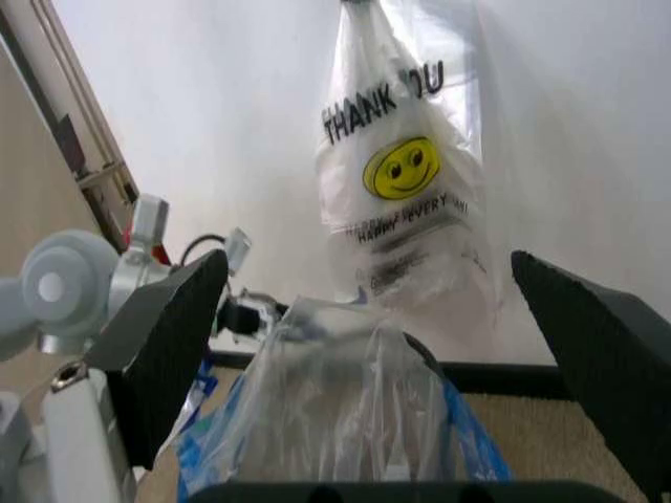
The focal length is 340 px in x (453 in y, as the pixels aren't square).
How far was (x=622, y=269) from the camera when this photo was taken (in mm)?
428

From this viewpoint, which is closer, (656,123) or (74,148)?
(656,123)

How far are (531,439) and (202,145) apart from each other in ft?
2.490

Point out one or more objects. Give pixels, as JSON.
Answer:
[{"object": "garbage bag", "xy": [336, 420]}]

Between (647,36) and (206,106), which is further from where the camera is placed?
(206,106)

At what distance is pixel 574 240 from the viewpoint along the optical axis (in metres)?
0.444

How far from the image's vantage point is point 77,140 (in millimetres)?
3247

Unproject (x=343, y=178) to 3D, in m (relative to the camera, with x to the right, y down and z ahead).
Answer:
(0.018, -0.087, 0.541)

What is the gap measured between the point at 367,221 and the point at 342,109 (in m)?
0.133

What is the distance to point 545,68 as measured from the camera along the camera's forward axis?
0.398 metres

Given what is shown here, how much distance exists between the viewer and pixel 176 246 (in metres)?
0.978

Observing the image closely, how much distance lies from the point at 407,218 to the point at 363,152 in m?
0.100

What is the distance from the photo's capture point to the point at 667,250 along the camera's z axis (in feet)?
1.311

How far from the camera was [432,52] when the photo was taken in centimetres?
41.2

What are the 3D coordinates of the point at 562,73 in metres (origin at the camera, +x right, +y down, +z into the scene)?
(0.269, -0.155, 0.392)

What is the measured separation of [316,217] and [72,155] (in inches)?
138.58

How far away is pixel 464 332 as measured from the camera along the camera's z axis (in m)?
0.545

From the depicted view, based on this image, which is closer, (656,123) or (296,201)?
(656,123)
